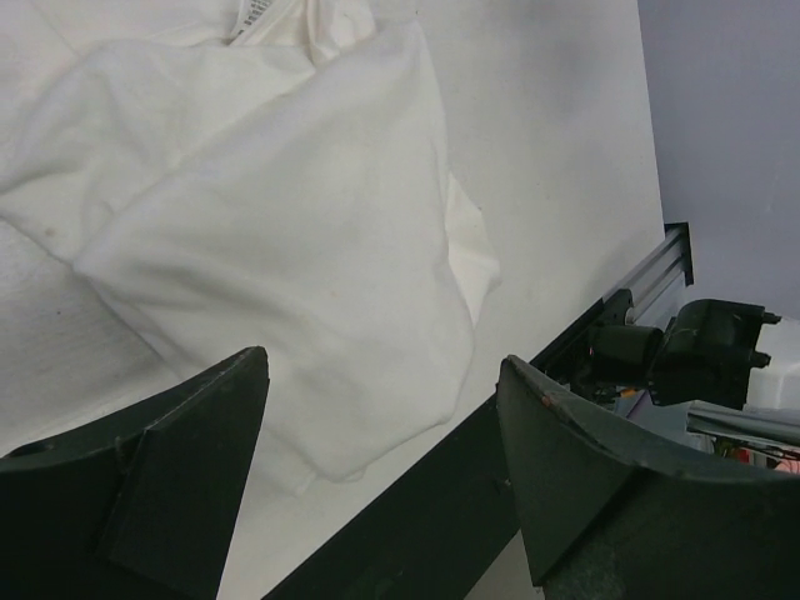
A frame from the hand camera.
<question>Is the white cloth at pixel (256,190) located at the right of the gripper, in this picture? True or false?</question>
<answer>false</answer>
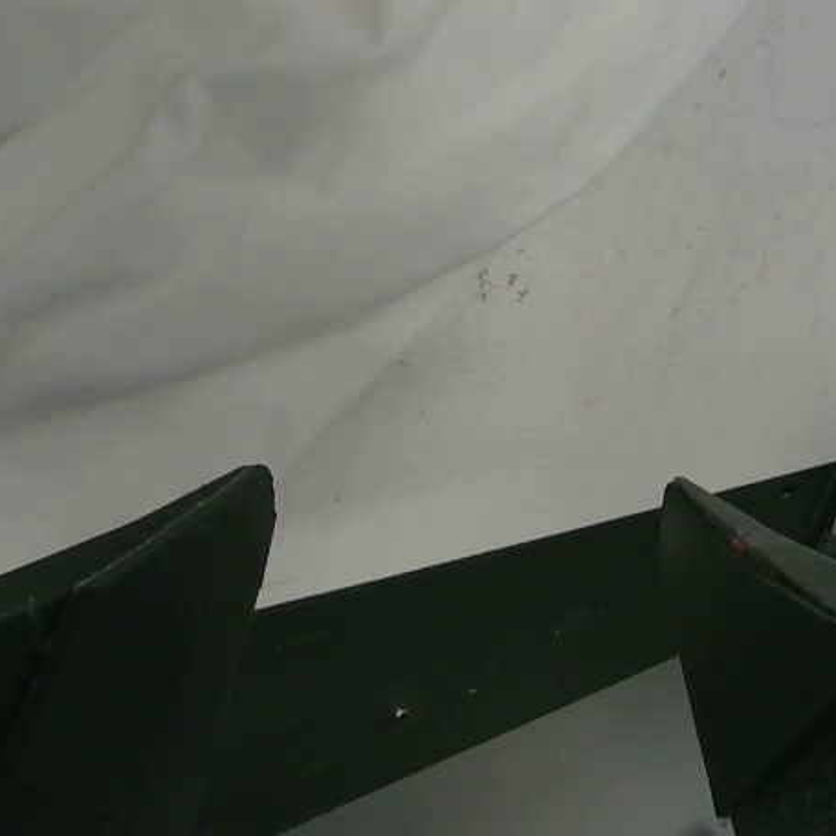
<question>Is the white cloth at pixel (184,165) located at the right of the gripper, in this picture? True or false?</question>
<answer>false</answer>
